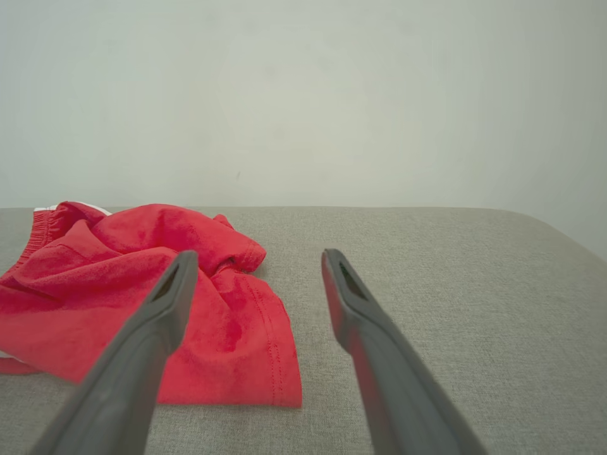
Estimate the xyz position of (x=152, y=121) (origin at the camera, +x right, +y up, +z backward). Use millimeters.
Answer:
(-315, 223, -627)

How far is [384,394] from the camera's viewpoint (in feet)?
0.209

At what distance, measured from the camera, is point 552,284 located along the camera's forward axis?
327mm

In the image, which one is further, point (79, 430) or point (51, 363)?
point (51, 363)

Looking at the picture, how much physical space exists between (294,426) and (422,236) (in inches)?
11.48

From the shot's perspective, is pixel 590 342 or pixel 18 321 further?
pixel 590 342

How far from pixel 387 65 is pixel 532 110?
29.0cm

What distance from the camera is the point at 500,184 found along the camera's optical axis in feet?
2.255

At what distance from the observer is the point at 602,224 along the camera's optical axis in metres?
0.721

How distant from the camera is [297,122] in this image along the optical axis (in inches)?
24.95

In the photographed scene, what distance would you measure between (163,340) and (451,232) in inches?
16.31

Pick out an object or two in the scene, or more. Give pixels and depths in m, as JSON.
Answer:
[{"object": "garment", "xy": [106, 278], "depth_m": 0.232}]

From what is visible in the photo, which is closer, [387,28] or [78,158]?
[387,28]

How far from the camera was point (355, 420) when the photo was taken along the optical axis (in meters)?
0.192

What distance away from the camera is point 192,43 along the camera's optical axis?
57.5 centimetres

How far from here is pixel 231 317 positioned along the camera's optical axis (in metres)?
0.223

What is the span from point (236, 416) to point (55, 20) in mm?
766

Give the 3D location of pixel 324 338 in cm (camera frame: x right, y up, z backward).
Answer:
(1.6, -8.9, -24.5)
